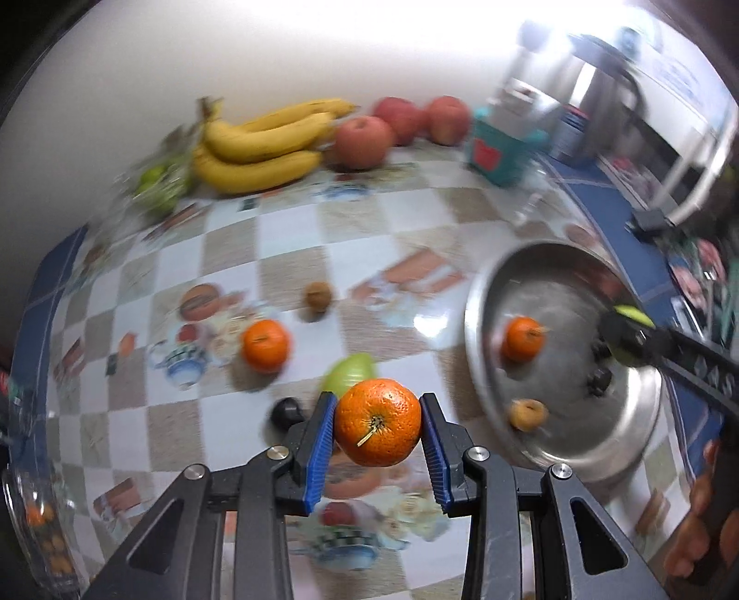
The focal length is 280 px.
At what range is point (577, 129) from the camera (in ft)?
0.97

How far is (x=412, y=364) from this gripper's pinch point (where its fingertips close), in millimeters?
91

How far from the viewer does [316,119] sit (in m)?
0.26

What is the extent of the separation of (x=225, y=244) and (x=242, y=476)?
264mm

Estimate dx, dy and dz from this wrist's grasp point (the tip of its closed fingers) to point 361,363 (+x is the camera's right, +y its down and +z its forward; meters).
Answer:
(-0.008, -0.010, 0.059)

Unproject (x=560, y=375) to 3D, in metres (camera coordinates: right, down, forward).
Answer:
(0.167, 0.045, 0.212)

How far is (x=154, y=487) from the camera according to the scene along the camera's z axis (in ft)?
0.53

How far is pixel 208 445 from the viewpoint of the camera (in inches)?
7.29

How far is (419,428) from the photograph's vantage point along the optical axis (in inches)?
4.11

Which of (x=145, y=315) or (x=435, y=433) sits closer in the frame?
(x=435, y=433)

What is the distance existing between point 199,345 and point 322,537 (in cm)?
18.8

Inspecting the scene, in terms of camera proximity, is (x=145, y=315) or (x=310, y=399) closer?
(x=310, y=399)

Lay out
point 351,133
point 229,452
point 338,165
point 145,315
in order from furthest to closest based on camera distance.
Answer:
point 338,165, point 351,133, point 145,315, point 229,452

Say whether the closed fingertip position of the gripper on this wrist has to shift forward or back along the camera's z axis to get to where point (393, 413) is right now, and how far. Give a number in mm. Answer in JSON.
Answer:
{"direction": "back", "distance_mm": 30}

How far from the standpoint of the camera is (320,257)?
25.4 cm

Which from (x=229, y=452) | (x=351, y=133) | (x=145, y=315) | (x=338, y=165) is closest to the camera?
(x=229, y=452)

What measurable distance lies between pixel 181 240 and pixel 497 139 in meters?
0.39

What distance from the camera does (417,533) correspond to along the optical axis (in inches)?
6.42

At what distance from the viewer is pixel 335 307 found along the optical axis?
0.771ft

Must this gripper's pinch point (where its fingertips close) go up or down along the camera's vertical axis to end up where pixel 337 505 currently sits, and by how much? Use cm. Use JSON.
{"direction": "down", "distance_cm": 9.3}

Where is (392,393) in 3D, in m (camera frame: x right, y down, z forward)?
(0.007, 0.026, 0.106)

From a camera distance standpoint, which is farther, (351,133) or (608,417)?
(351,133)

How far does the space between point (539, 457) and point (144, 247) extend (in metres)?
0.47

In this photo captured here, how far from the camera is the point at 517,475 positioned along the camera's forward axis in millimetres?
69

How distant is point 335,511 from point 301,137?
14.35 inches

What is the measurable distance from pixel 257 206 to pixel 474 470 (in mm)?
321

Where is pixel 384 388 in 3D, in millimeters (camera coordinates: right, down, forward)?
(4, 24, 107)
